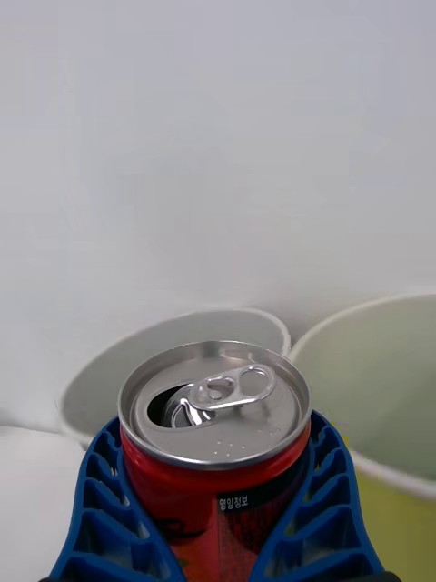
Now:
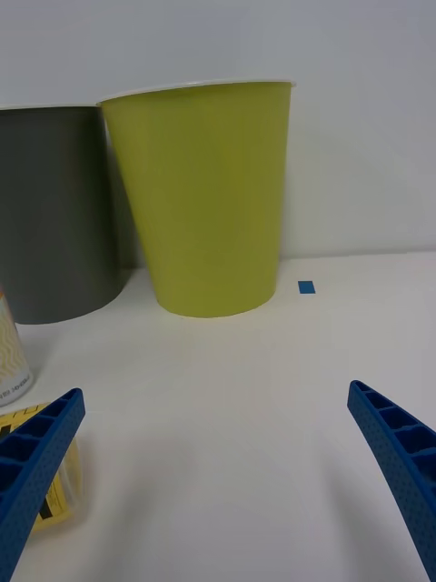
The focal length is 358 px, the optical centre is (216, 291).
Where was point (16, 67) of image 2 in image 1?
[176, 271]
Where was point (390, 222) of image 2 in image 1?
out of view
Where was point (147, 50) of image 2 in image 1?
[344, 243]
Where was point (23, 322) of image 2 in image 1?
out of view
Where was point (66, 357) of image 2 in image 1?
out of view
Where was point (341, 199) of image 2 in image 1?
out of view
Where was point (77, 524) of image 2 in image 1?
out of view
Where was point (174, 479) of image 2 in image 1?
out of view
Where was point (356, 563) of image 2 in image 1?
out of view
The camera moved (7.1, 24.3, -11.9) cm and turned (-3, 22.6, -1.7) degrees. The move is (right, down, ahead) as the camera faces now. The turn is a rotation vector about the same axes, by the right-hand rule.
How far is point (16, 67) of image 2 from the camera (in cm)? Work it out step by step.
Match in image 1: (176, 271)
Lens distortion: small
Without the rotation = (176, 271) rotated by (3, -22.6, 1.7) degrees = (18, 244)
Shift in y = 244 − 67 = 177 px
Pixels from centre = 244 − 291 = -47 px
Depth = (focal length × move down − pixels from centre × move ahead) / shift = (358 × 24.3 − (-47) × (-11.9)) / 177 = (8699.4 − 559.3) / 177 = 8140.1 / 177 = 46.0 cm
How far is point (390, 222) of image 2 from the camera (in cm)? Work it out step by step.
Match in image 1: out of view, so can't triangulate
Depth ≈ 51.6 cm
